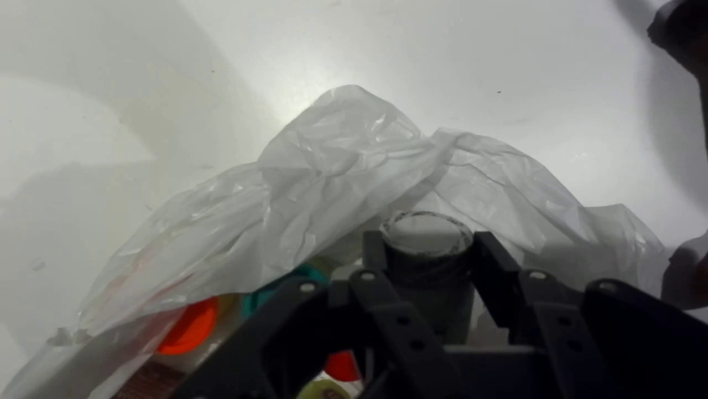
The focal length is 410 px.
**Question:** How far does the camera sit from the spot at pixel column 664, row 192 in centimetres?
**Answer:** 25.1

**Question:** How far does the camera sit from the spot at pixel column 431, row 91 in centimetres?
**Answer:** 25.9

**Question:** How far does the camera sit from the spot at pixel column 115, row 364 in centimetres?
**Answer:** 20.2

**Question:** How far does the camera sit from the spot at pixel column 381, row 91 in centimetres?
**Answer:** 26.2

**Question:** How far does the camera sit from the spot at pixel column 31, row 166 in centimetres?
**Answer:** 28.6

**Question:** How far does the camera sit from the spot at pixel column 346, row 90 in centimetres?
**Answer:** 24.2

**Question:** I'd like the distance from the camera to the spot at pixel column 483, row 123. Give it in centimetres.
**Answer:** 25.8

